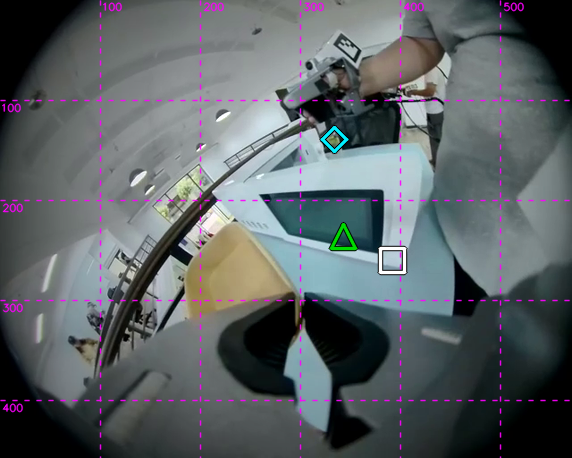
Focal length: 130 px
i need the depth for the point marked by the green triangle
Approximately 11.3 inches.
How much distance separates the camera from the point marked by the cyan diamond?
The depth is 28.4 inches.
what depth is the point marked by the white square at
Around 10.0 inches.
